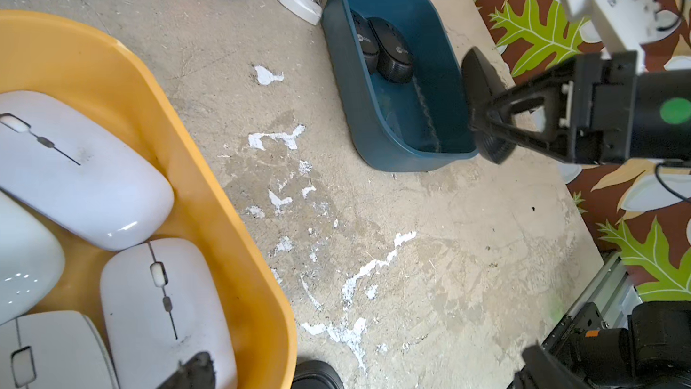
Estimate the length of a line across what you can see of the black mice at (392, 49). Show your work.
Actual size ≈ 8.5 cm
Endpoints: (387, 21), (398, 83)
Apparent size = √((398 − 387)² + (83 − 21)²) = 63 px
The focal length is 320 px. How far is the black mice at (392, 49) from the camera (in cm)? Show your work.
Distance = focal length × actual size / apparent size = 320 × 8.5 / 63 = 43.2 cm
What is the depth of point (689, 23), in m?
0.513
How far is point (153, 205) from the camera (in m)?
0.206
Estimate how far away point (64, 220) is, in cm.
17.8
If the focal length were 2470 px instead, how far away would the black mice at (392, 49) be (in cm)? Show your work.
Distance = focal length × actual size / apparent size = 2470 × 8.5 / 63 = 333.3 cm
